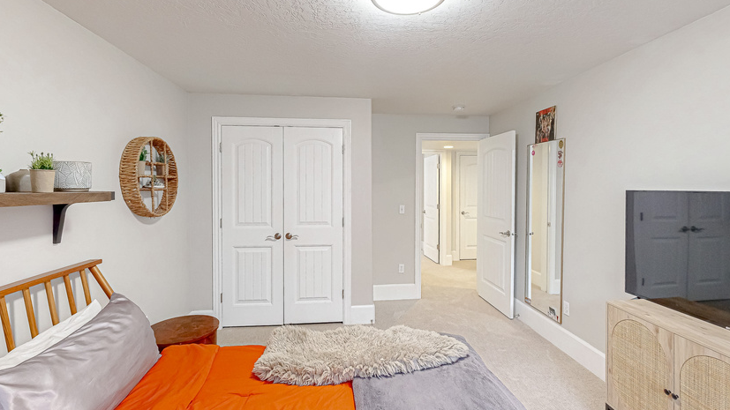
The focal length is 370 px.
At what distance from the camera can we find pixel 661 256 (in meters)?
2.11

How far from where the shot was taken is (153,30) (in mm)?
2178

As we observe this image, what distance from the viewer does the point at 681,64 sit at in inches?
82.7

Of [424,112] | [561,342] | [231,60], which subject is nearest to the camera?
[231,60]

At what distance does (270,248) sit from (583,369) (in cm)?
300

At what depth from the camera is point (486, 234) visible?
4.52 m

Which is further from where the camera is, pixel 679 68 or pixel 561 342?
pixel 561 342

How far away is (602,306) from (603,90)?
165cm

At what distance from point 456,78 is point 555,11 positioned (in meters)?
1.22

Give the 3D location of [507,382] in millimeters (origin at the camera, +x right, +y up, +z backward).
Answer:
(1071, -1325, -2776)

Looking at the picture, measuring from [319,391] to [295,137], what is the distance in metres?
2.67

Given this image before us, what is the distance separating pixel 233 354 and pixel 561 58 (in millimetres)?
2901

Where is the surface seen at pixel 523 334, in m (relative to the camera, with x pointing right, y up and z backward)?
(1.58, -1.28, -3.64)

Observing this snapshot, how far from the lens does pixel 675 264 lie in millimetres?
2018

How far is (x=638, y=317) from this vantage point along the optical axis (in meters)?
1.96

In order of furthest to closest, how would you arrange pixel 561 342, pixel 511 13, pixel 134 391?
pixel 561 342
pixel 511 13
pixel 134 391

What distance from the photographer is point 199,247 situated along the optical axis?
379 cm

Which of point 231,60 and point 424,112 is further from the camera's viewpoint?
point 424,112

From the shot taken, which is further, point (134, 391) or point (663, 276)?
point (663, 276)

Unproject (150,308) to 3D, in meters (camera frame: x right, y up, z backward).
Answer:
(-1.69, -0.81, -2.97)

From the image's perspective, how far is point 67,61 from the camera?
2012 millimetres

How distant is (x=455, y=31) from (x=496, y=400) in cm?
194

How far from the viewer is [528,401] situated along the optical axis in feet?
8.28
